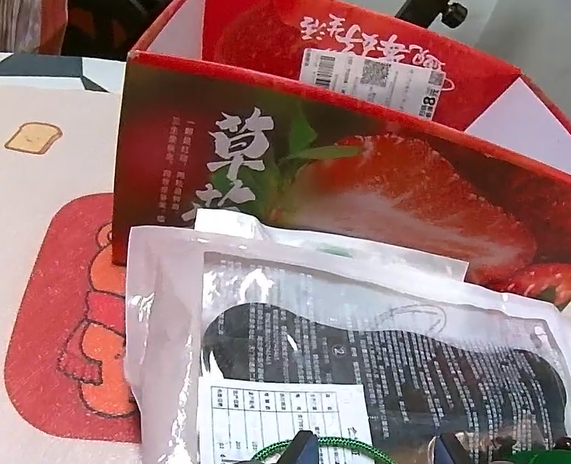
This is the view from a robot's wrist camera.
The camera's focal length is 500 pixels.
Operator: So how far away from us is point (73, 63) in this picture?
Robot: 487 millimeters
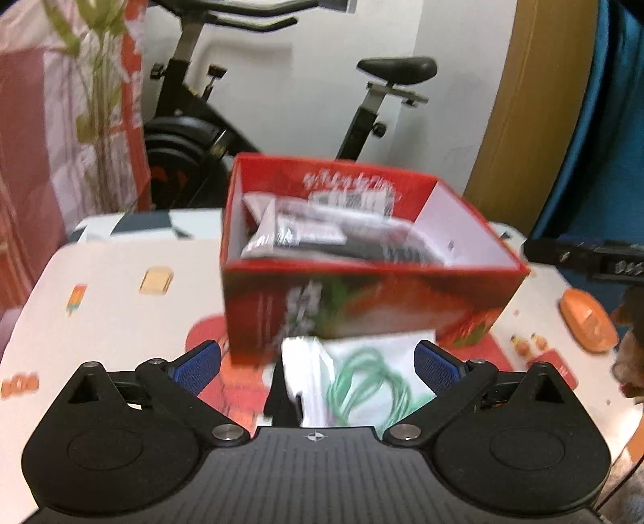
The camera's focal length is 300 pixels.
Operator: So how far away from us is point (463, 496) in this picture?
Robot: 38 millimeters
